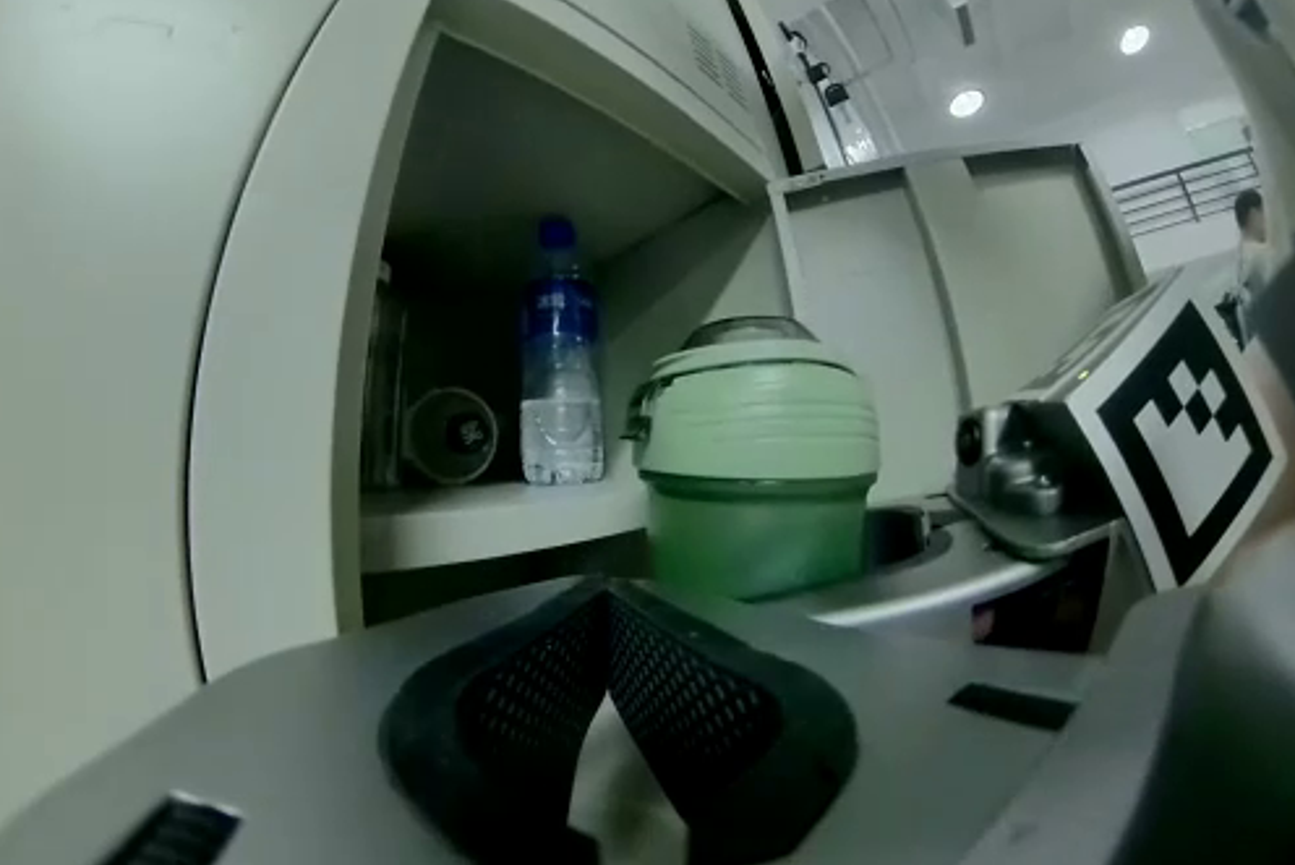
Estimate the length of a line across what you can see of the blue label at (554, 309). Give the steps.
Actual span ≈ 5.6 cm
Opposite edges: (526, 309), (596, 311)
Apparent span = √((596 - 526)² + (311 - 309)²) = 70 px
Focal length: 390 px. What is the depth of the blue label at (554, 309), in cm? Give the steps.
Distance = focal length · actual span / apparent span = 390 · 5.6 / 70 = 31.2 cm
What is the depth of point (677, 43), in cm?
21.8
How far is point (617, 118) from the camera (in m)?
0.193
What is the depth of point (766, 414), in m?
0.099
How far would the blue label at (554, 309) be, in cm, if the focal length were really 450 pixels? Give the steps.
Distance = focal length · actual span / apparent span = 450 · 5.6 / 70 = 36.0 cm
